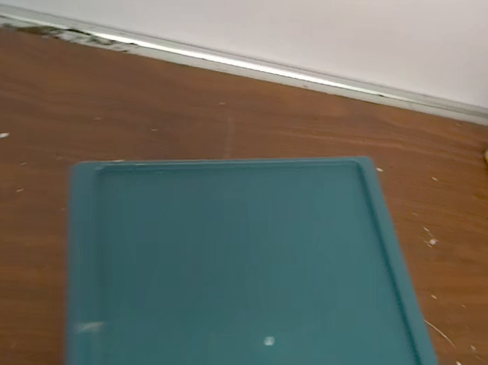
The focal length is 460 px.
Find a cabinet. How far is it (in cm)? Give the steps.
Pixel: (236, 264)
Edges: (65, 337), (429, 337)
Size in pixels = 429 − 65 = 364 px
Actual size ≈ 18.6 cm
Depth = focal length × actual size / size in pixels = 460 × 18.6 / 364 = 23.5 cm
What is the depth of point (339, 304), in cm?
25.3
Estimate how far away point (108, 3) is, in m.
0.56
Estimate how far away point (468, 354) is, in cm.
50.8
